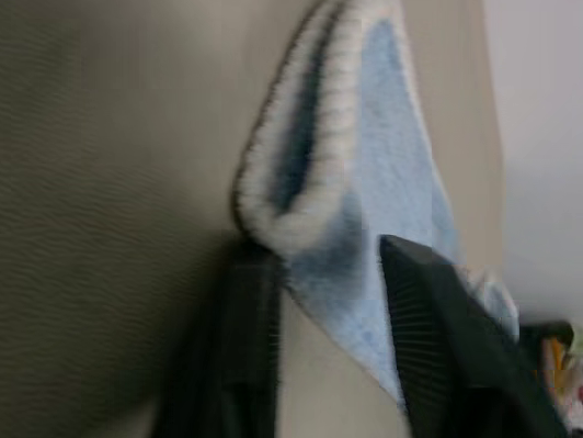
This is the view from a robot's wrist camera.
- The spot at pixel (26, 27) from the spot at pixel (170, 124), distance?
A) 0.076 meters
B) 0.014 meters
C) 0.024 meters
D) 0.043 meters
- C
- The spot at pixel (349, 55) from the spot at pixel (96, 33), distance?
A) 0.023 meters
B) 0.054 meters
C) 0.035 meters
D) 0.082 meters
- B
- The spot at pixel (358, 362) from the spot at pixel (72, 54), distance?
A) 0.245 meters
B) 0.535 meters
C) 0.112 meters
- C
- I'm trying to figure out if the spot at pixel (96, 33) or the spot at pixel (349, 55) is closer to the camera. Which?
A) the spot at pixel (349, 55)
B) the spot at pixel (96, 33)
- B
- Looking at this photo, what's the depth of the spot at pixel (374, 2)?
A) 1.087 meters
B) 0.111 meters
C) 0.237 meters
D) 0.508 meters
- B
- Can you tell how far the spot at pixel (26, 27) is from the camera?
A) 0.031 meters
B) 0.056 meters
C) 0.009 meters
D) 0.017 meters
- B
